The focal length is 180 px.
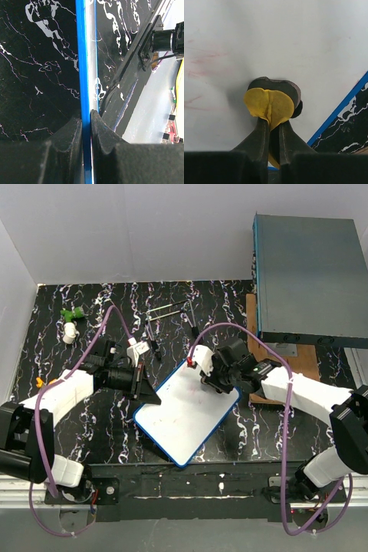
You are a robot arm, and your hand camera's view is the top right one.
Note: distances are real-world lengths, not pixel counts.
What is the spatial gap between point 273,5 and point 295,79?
2.03 inches

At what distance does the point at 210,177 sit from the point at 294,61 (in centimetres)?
9.8

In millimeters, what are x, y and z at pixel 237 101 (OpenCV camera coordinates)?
(-31, 8, 146)

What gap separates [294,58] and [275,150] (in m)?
0.060

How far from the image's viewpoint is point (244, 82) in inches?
5.25

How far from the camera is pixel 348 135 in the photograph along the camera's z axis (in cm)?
24.6

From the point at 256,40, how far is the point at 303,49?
29mm

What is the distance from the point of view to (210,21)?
0.102 meters

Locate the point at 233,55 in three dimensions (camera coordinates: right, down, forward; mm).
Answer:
(-28, -23, 118)

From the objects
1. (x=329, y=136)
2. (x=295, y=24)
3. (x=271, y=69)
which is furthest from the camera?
(x=329, y=136)

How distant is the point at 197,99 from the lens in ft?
0.464

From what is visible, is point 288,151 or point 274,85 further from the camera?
point 274,85

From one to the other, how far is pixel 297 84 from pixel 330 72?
24 mm

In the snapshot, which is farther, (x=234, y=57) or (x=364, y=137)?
(x=364, y=137)

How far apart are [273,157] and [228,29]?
0.081 metres

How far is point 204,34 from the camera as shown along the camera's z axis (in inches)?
4.22

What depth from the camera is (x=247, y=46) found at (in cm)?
11.4

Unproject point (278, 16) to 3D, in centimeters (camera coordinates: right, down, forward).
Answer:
(0.2, -4.2, 10.1)

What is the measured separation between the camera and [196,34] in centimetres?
10.7

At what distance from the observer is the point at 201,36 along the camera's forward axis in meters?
0.107

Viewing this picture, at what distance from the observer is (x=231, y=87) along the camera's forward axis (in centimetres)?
13.7

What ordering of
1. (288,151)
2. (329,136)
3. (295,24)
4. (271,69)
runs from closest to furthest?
(288,151)
(295,24)
(271,69)
(329,136)

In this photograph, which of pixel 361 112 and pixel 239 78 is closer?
pixel 239 78
